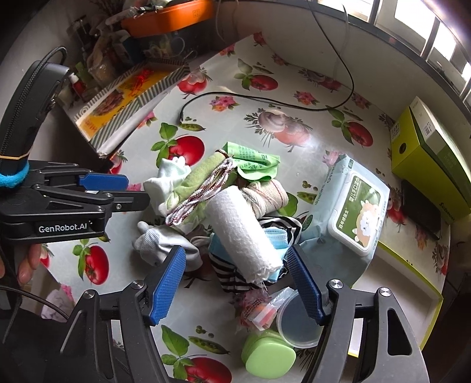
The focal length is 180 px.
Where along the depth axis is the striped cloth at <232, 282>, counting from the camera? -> ~198 mm
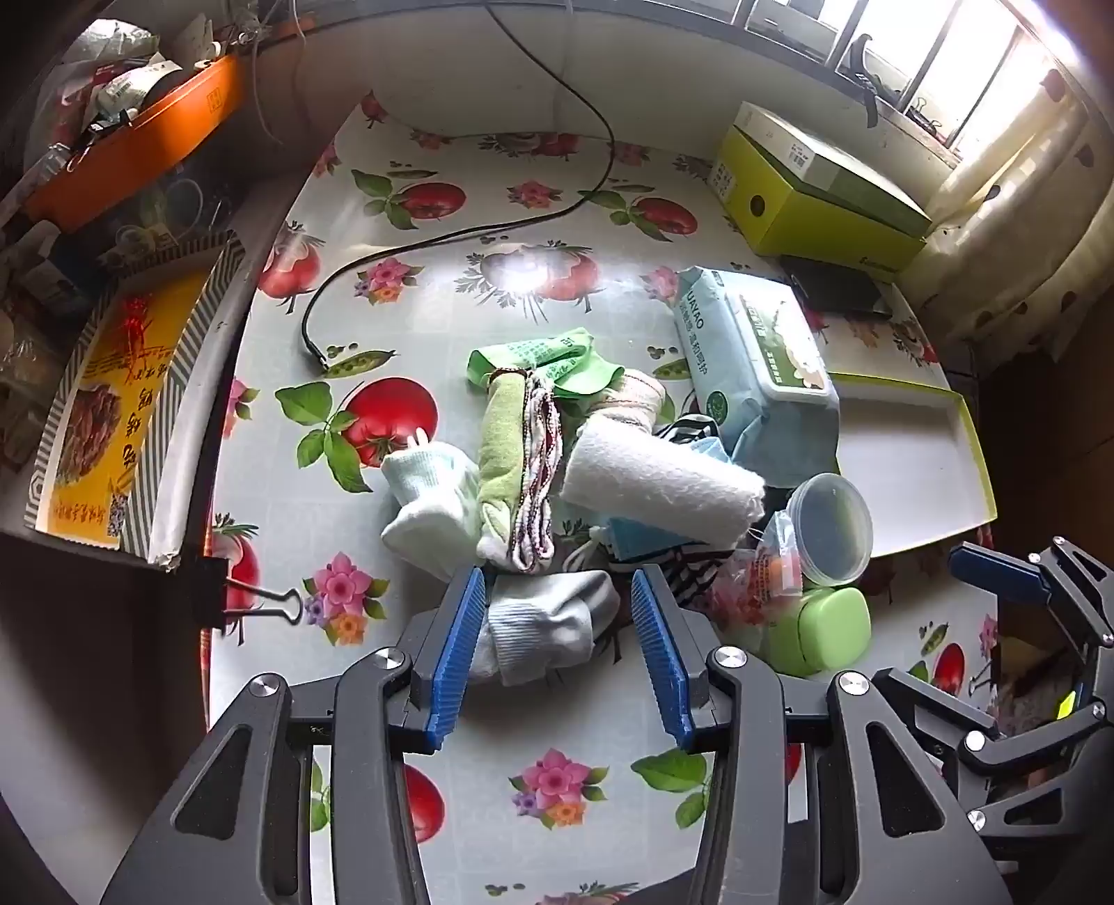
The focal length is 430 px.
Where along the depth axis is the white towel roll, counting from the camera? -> ~214 mm
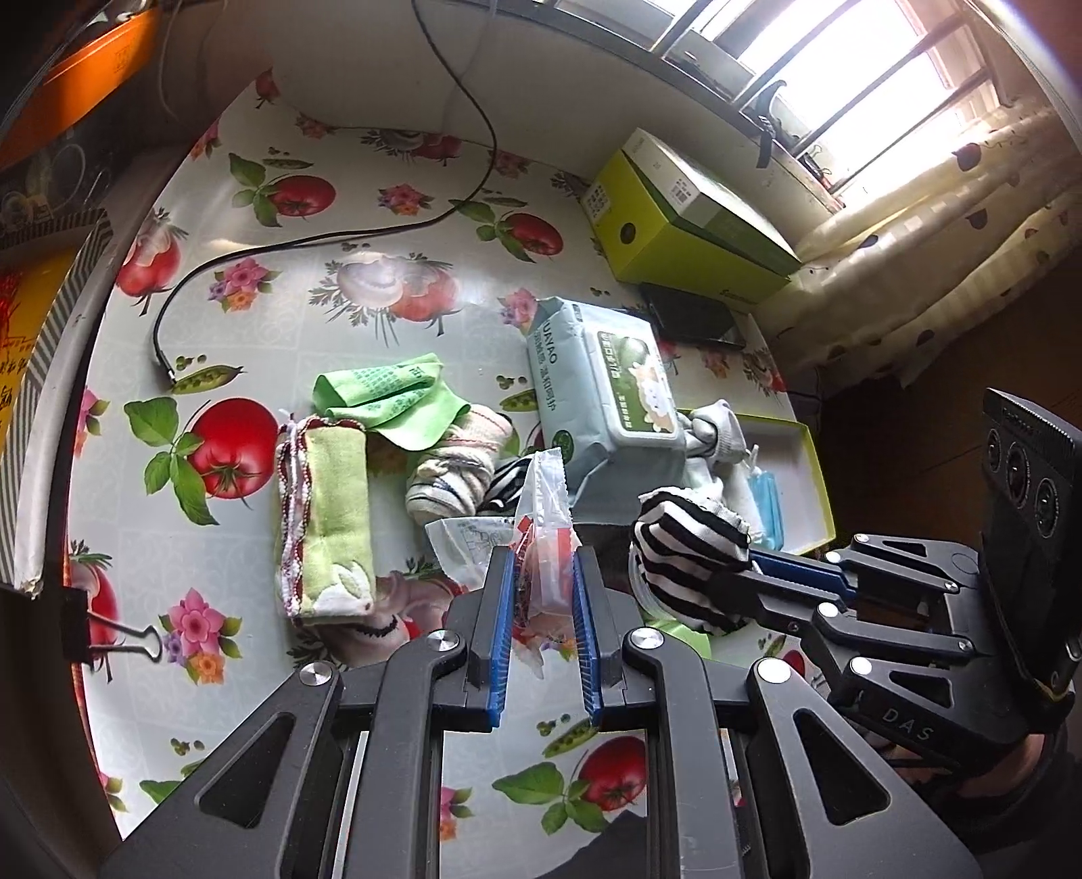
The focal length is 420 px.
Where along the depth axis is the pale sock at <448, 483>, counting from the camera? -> ~229 mm
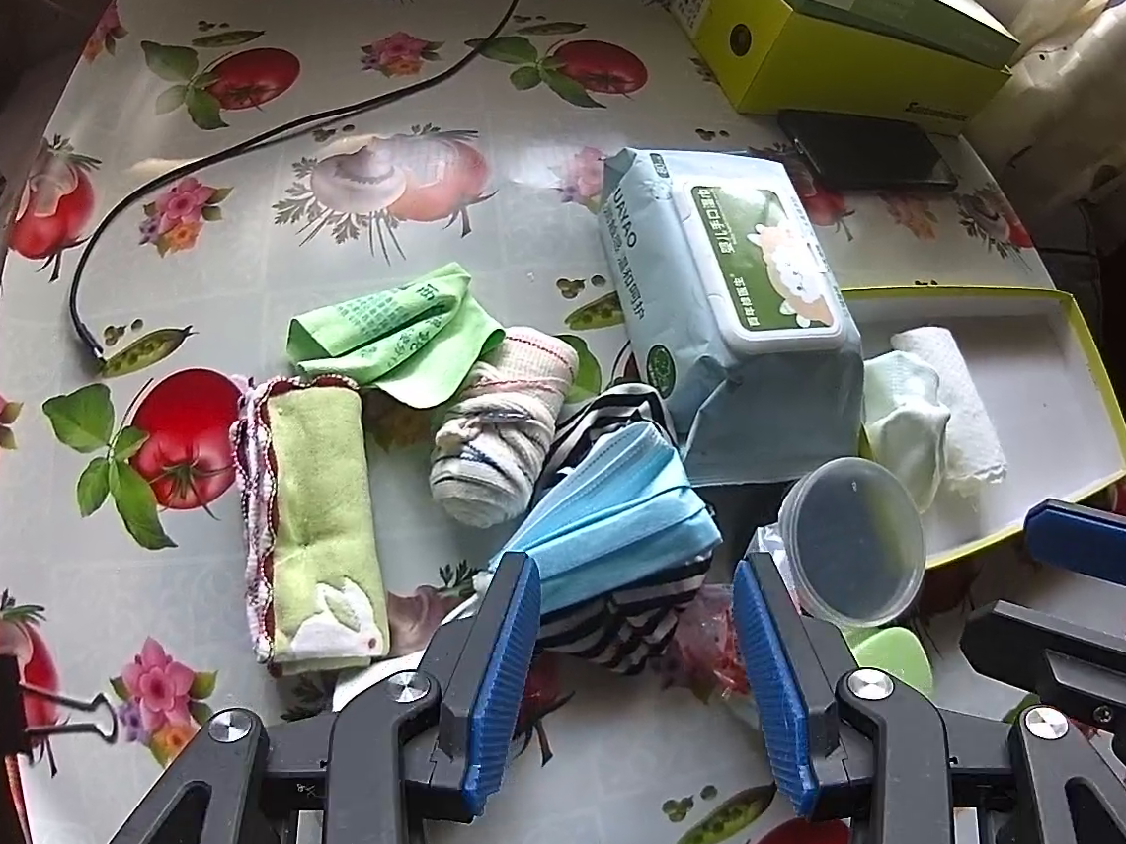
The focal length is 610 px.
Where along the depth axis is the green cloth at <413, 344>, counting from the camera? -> ~255 mm
